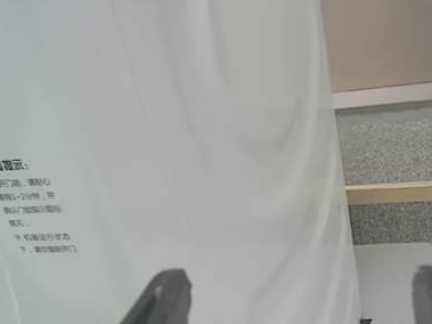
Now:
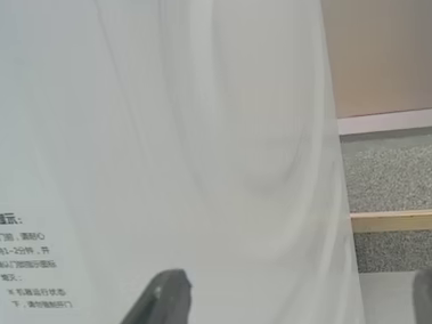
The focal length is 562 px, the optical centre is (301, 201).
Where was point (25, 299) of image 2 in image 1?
[32, 244]
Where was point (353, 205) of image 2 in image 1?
[348, 178]
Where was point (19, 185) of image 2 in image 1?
[26, 132]
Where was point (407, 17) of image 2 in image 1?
out of view
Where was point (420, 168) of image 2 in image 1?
[414, 142]
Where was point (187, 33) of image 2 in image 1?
out of view
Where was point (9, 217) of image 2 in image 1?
[17, 163]
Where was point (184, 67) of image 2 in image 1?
[182, 26]
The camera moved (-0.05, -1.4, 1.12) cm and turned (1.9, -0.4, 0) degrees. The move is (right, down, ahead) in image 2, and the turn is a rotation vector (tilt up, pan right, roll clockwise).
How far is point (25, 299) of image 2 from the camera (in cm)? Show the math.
Match in image 1: (32, 244)
Lens distortion: small
Corrected for the turn = (32, 244) rotated by (-1.9, 0.4, 0) degrees = (36, 263)
Shift in y = 263 - 299 = -36 px
Pixels from centre = 263 - 201 = 62 px
Depth = (focal length × move down - pixels from centre × move ahead) / shift = (562 × (-1.4) - 62 × 1.12) / (-36) = (-786.8 - 69.44) / (-36) = -856.24 / (-36) = 23.8 cm
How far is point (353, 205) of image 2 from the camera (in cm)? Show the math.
Match in image 1: (348, 178)
Lens distortion: small
Corrected for the turn = (348, 178) rotated by (-1.9, 0.4, 0) degrees = (352, 197)
Shift in y = 197 - 205 = -8 px, too small to triangulate
Depth by eye ≈ 96.8 cm
